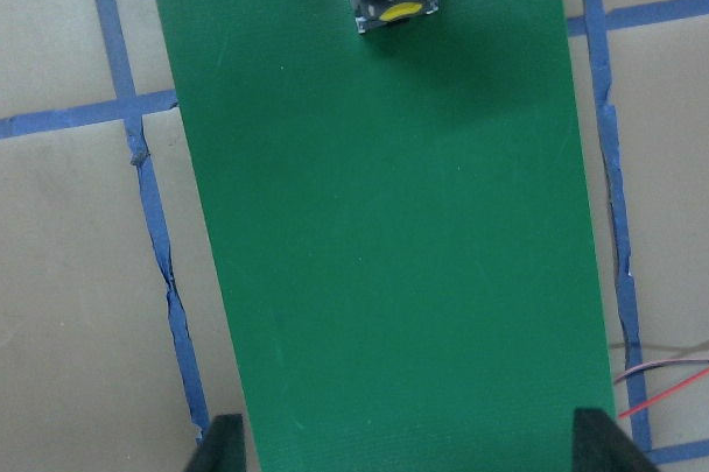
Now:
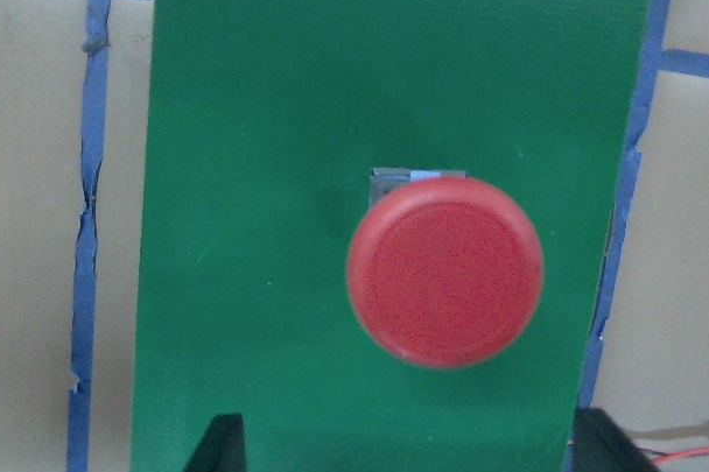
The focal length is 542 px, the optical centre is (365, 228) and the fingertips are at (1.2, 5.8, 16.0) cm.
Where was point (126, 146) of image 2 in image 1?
[187, 229]
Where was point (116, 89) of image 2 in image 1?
[165, 187]
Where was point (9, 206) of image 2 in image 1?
[108, 304]
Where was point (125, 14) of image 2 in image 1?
[156, 126]
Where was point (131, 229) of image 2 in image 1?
[210, 294]
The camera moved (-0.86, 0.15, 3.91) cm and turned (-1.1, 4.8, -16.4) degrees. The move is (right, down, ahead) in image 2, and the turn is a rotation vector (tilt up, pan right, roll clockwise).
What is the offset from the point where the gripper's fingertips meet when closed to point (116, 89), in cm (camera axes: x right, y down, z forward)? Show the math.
Same point in image 1: (165, 187)
Lens distortion: small
With the camera's turn undone = (165, 187) rotated by (1.1, -4.8, 16.4) degrees = (134, 112)
Disparity in y = 112 − 89 = 23 px
Pixels from centre = 112 − 228 = -116 px
Depth = (focal length × move down − pixels from centre × move ahead) ÷ disparity = (542 × 0.15 − (-116) × 3.91) ÷ 23 = (81.3 − (-453.56)) ÷ 23 = 534.86 ÷ 23 = 23.3 cm
Right of the camera = (x − centre x) × depth ÷ focal length = (116 − 365) × 23.3 ÷ 542 = -10.7 cm
Down from the camera = (y − centre y) × depth ÷ focal length = (89 − 228) × 23.3 ÷ 542 = -6.0 cm
From the fingertips = (right, down, depth) − fingertips = (-10.7, -6.0, 23.3) − (1.2, 5.8, 16.0) = (-11.9, -11.8, 7.3) cm
Between the fingers? no
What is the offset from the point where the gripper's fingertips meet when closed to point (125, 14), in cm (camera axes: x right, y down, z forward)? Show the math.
Same point in image 1: (156, 126)
Lens distortion: small
With the camera's turn undone = (156, 126) rotated by (1.1, -4.8, 16.4) degrees = (142, 48)
Disparity in y = 48 − 14 = 34 px
Pixels from centre = 48 − 228 = -180 px
Depth = (focal length × move down − pixels from centre × move ahead) ÷ disparity = (542 × 0.15 − (-180) × 3.91) ÷ 34 = (81.3 − (-703.8)) ÷ 34 = 785.1 ÷ 34 = 23.1 cm
Right of the camera = (x − centre x) × depth ÷ focal length = (125 − 365) × 23.1 ÷ 542 = -10.2 cm
Down from the camera = (y − centre y) × depth ÷ focal length = (14 − 228) × 23.1 ÷ 542 = -9.1 cm
From the fingertips = (right, down, depth) − fingertips = (-10.2, -9.1, 23.1) − (1.2, 5.8, 16.0) = (-11.4, -14.9, 7.1) cm
Between the fingers? no
